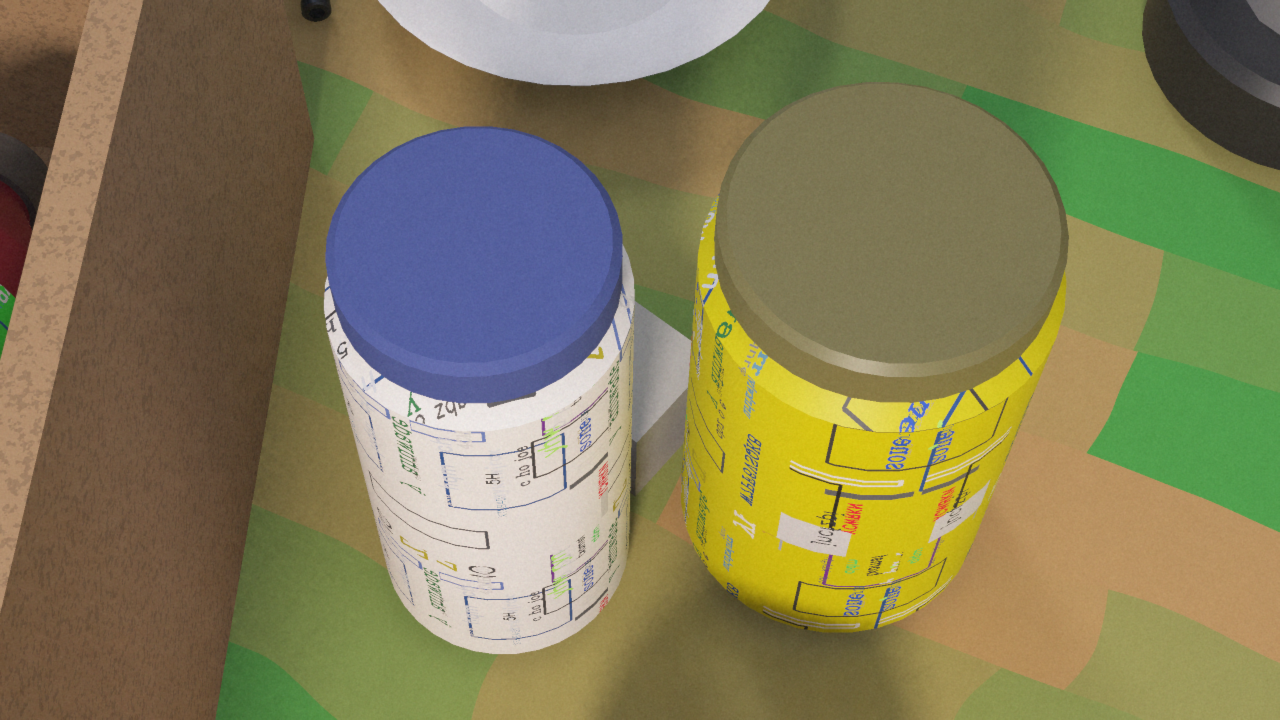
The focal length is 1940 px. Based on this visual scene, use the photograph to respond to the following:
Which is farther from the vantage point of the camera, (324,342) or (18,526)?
(324,342)

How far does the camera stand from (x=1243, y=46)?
56.3cm

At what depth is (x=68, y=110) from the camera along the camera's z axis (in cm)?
38.0

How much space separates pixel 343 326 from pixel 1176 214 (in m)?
0.291

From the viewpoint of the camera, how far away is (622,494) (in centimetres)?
46.5

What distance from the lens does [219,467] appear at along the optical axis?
1.589ft

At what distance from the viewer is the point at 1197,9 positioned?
56.9cm

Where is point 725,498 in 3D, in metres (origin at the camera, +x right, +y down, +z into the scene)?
(0.021, 0.033, 0.467)

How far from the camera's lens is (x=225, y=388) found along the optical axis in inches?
19.13

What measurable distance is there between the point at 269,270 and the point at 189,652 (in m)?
0.116

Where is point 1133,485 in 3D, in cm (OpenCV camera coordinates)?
(13.6, 3.4, 53.2)

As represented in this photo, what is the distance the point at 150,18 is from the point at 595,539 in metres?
0.158

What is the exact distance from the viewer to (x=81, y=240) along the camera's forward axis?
0.365 metres

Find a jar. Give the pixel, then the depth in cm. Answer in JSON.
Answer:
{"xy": [864, 349], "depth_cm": 39.0}

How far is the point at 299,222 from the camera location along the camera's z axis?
0.569 meters

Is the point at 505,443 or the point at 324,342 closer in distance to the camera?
the point at 505,443

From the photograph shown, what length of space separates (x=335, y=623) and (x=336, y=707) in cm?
2.3

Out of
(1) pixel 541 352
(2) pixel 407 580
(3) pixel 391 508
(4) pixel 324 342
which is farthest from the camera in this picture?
(4) pixel 324 342
